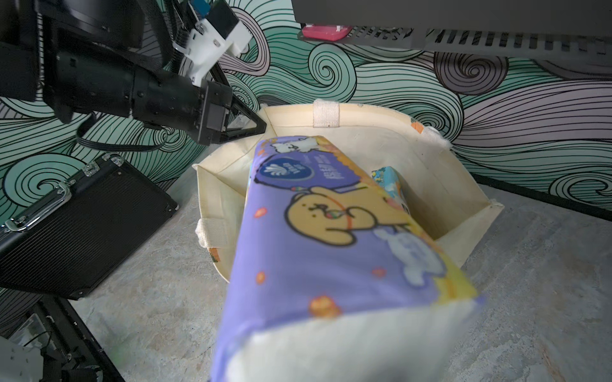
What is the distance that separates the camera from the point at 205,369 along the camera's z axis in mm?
413

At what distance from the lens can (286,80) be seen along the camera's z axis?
664 millimetres

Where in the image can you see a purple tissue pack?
(331, 247)

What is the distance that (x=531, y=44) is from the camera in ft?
0.769

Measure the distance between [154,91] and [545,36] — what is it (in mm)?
409

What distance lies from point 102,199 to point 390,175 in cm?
60.1

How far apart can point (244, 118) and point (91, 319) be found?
595mm

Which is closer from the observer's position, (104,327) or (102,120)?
(104,327)

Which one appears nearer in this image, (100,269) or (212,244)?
(212,244)

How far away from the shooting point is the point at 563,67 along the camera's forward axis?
34.8 cm

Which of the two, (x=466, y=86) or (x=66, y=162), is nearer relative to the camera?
(x=466, y=86)

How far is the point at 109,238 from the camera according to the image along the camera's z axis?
1.691 ft

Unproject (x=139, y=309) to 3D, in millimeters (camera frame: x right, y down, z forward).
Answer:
(-397, 260, 495)

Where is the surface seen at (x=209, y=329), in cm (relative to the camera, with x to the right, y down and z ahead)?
(-21.3, 27.4, 44.9)

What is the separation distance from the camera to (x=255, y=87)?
744 millimetres

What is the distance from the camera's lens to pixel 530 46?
0.236 metres

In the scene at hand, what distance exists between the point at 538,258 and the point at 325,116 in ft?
1.623

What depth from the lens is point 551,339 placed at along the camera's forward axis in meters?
0.356
